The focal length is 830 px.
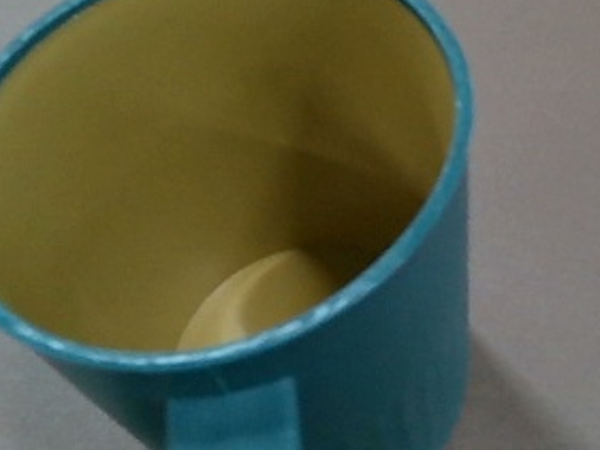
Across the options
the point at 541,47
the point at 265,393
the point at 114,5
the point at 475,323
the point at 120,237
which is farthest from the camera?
the point at 541,47

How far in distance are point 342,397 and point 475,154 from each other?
0.133 meters

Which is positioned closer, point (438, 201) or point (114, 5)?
point (438, 201)

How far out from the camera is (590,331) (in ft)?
0.656

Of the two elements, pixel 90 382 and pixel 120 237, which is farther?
pixel 120 237

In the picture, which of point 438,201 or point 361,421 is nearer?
point 438,201

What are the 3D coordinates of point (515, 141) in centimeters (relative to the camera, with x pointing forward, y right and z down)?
(23.8, 6.4, -2.5)

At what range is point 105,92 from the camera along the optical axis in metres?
0.161

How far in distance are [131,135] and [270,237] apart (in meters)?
0.059

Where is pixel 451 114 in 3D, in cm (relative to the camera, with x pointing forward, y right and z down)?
(12.8, 2.4, -1.7)

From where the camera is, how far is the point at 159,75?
0.165 m

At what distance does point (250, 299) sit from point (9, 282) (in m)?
0.088

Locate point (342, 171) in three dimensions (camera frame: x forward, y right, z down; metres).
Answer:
(0.196, 0.010, -0.013)

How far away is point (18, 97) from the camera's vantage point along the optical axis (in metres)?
0.147

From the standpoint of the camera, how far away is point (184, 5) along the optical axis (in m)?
0.156

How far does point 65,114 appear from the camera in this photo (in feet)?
0.513

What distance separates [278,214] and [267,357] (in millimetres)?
107

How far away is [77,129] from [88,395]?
0.056 m

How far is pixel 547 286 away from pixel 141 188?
104 millimetres

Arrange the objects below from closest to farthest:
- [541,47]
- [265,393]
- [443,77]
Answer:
[265,393], [443,77], [541,47]

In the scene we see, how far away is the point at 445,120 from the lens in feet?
0.446

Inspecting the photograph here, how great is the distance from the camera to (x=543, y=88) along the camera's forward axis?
0.814ft

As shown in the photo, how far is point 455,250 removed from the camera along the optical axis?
4.90 inches
